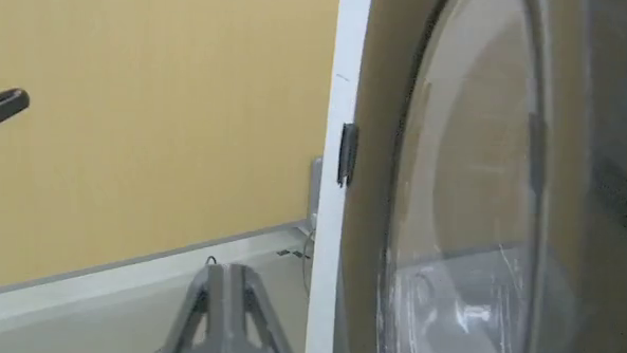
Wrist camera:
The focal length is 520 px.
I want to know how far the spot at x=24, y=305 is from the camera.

0.965 meters

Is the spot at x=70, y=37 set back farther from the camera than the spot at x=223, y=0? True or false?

false

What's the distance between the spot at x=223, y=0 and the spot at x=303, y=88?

0.292 meters

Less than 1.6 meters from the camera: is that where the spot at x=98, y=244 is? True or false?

true

